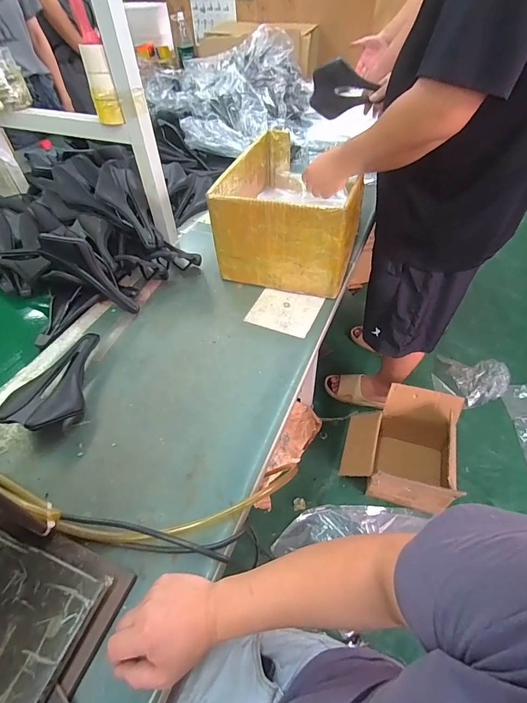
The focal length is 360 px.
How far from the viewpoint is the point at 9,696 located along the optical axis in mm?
384

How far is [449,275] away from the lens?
3.062 feet

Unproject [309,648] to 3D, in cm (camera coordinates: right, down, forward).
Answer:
(5.9, 38.4, 46.5)

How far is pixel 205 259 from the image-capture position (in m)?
0.984

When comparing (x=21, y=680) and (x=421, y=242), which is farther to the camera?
(x=421, y=242)

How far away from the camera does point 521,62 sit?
49.9 cm

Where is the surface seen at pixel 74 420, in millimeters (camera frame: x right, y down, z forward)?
(-347, 126, 658)

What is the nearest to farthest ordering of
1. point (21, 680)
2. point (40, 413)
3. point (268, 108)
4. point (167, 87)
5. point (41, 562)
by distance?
point (21, 680) → point (41, 562) → point (40, 413) → point (268, 108) → point (167, 87)

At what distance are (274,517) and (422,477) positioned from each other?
566 mm

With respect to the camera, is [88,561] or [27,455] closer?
[88,561]

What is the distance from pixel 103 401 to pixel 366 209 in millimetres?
910

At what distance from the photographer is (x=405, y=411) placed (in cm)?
127.2

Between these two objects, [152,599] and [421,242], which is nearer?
[152,599]

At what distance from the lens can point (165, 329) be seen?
0.801 m

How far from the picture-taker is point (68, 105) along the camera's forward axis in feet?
5.712

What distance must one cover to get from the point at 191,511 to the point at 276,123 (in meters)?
1.518

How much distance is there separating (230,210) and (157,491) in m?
0.555

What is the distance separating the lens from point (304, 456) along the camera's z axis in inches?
54.87

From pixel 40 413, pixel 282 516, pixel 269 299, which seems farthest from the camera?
pixel 282 516

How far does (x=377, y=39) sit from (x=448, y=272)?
3.740ft

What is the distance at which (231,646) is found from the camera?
1.557 ft

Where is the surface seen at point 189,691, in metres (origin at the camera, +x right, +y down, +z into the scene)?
(-0.092, 0.422, 0.446)

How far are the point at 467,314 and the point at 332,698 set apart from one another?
1.827 m
